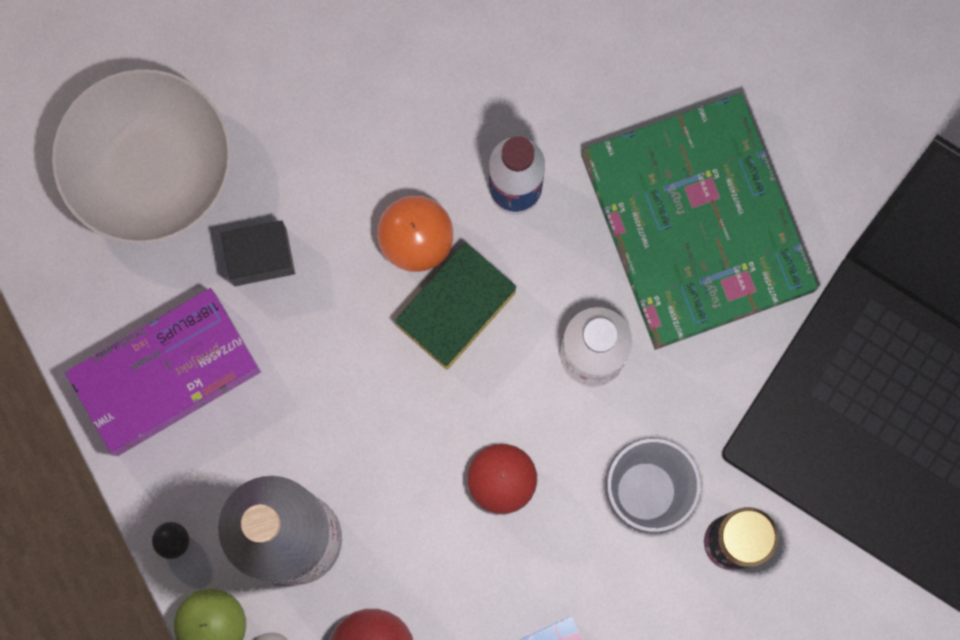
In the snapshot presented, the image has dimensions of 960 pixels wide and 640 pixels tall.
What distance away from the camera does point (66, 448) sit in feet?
8.84

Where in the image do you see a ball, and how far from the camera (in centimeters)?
[170, 540], 187.5 centimeters

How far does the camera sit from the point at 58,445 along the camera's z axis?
8.843ft

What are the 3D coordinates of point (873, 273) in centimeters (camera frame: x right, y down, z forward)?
(38.1, -4.5, 193.3)

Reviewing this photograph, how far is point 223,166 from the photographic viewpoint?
1926 millimetres

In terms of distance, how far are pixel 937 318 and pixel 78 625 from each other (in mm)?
1286

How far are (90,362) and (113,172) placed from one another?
0.20 metres

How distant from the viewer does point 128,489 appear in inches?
75.49

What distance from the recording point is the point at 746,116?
1.94 meters

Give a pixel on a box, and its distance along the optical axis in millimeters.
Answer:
[698,221], 1924 millimeters

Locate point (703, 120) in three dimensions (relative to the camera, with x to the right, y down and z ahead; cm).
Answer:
(21.7, -19.4, 193.9)

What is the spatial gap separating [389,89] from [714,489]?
0.51 meters

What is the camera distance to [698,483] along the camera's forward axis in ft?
5.97

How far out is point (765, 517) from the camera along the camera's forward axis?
177.8 centimetres

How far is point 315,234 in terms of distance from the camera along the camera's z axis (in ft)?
6.41

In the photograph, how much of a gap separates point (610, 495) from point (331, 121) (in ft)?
1.54
